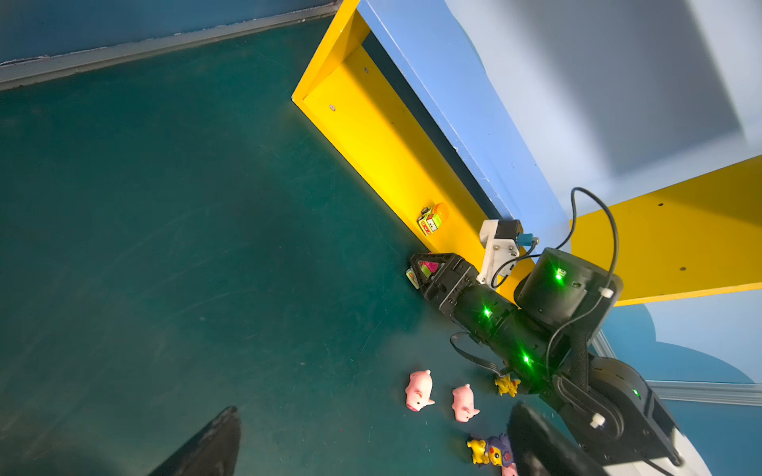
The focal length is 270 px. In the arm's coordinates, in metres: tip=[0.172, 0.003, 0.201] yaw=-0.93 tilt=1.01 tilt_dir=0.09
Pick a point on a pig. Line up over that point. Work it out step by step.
Pig: at (419, 389)
Where the gripper would land: (236, 380)
Offset right in the image ~ 0.210 m
Offset up in the image ~ -0.018 m
Image right, in the arm's axes = (cos(yaw), sin(yaw)) = (cos(-0.93), sin(-0.93)) = (0.598, -0.802)
Image up, in the arm's axes = (-sin(yaw), cos(yaw)) = (0.802, 0.598)
Move = offset right * image right + offset up * image up = 0.210 * (0.598, -0.802) + (-0.018) * (0.802, 0.598) = (0.111, -0.179) m
Goal = tip + move = (0.172, 0.003) + (0.111, -0.179) = (0.283, -0.176) m
Distance to move = sqrt(0.111**2 + (-0.179)**2) = 0.211 m
Already lined up (within 0.02 m)? 0.211 >= 0.02, so no
